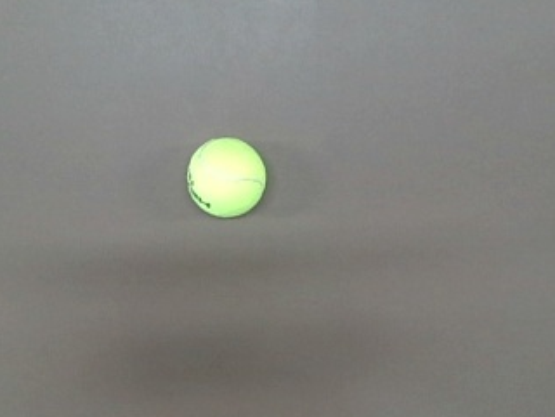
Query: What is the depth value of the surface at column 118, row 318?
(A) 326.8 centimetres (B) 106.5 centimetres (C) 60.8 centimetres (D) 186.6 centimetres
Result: (C) 60.8 centimetres
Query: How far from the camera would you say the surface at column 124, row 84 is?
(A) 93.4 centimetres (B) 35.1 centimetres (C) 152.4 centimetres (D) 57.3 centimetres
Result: (D) 57.3 centimetres
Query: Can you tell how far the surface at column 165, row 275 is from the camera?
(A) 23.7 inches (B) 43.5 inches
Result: (A) 23.7 inches
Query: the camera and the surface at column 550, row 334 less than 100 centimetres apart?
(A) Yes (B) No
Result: (A) Yes
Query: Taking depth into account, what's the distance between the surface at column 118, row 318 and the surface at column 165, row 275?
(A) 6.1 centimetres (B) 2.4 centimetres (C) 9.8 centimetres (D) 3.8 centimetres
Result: (A) 6.1 centimetres
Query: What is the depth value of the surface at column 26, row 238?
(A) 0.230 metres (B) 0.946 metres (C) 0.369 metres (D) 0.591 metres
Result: (D) 0.591 metres
